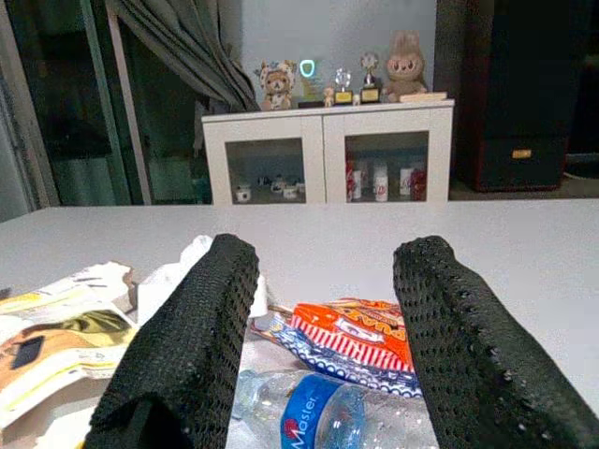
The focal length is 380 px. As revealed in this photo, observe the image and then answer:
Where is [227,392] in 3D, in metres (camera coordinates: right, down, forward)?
(-0.014, 0.034, 0.074)

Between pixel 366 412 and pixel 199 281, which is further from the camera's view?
pixel 366 412

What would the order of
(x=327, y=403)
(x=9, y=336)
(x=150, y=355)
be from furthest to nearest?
1. (x=9, y=336)
2. (x=327, y=403)
3. (x=150, y=355)

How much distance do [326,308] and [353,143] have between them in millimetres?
941

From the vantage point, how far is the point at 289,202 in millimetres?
1286

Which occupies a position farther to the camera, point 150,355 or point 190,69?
point 190,69

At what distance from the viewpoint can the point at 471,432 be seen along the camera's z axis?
0.065 meters

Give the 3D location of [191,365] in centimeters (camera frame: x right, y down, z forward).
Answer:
(-1.7, 2.3, 6.0)

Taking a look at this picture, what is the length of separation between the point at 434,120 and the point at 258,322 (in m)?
0.948

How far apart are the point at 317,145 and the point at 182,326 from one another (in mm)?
1119

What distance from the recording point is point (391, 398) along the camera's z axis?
0.239 meters

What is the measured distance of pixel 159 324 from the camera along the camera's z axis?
66 mm

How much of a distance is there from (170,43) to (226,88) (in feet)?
0.850

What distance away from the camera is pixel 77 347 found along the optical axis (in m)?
0.252

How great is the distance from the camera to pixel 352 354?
0.263 metres

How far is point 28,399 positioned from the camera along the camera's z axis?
21.5cm

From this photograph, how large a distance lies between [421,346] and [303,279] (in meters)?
0.351

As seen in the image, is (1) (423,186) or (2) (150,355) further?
(1) (423,186)

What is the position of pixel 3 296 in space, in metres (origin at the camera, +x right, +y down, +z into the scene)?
(-0.354, 0.091, 0.449)

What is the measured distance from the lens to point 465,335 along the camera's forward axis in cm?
6.6

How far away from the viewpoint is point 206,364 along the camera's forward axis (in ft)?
0.206

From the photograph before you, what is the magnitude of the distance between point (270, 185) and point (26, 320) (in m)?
1.069

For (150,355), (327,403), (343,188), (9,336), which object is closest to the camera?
(150,355)
